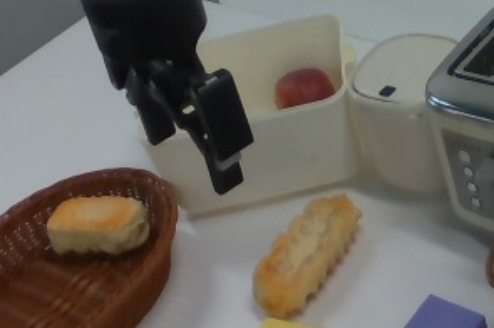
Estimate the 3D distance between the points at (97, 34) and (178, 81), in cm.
6.0
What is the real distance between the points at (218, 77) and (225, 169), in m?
0.08
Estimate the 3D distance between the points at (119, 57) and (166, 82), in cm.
3.9
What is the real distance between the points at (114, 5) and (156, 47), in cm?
3.8
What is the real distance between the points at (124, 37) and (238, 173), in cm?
13.0
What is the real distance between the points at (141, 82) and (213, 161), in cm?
7.8
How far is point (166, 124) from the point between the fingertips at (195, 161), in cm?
4.5
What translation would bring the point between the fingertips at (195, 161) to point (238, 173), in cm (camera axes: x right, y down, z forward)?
3.9, 0.3, -4.4
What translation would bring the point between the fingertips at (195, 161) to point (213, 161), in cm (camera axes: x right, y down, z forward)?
2.3, -0.7, -5.4
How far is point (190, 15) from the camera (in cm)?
66.8
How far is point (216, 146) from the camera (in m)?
0.67
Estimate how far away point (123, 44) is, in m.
0.66
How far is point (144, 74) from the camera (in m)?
0.71
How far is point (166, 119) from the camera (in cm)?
78.1
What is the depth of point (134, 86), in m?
0.72
